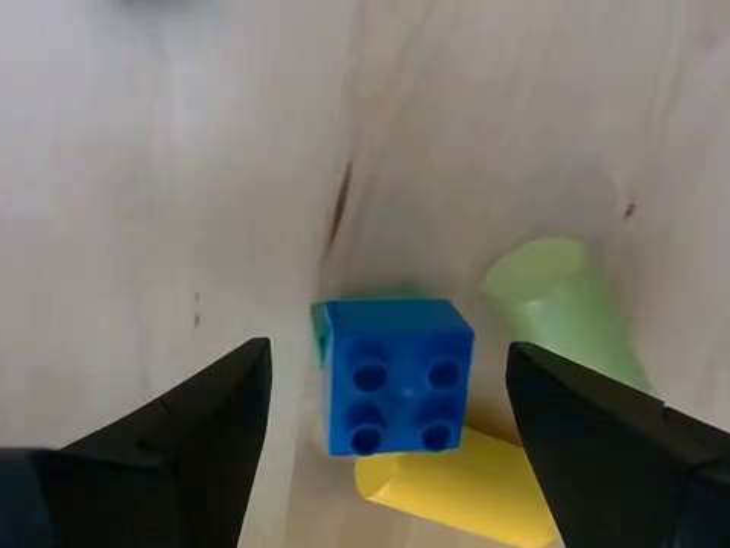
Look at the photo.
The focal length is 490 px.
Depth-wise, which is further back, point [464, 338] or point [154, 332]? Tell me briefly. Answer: The farther one is point [154, 332].
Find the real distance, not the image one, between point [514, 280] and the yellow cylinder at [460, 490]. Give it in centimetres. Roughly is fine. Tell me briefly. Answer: I get 6 centimeters.
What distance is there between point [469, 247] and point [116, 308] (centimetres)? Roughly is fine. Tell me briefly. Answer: 11 centimeters or so.
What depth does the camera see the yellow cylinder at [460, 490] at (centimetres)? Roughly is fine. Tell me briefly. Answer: 15 centimeters.
